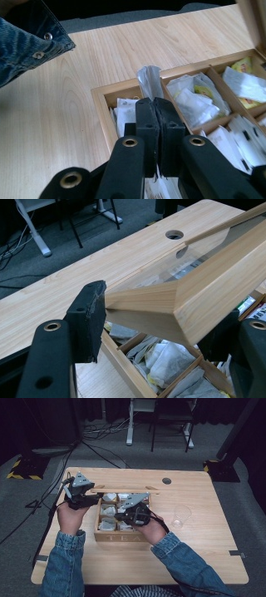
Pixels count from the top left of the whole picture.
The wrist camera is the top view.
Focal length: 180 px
With pixel (121,158) set to zero depth, pixel (253,71) sits at seven inches.
In this image, the depth of pixel (26,137) is roughly ten inches.
Between pixel (75,85) and pixel (237,113), the object deeper in the scene is pixel (75,85).
Pixel (75,85) and pixel (237,113) are nine inches apart.
The photo places pixel (252,100) at a depth of eight inches.
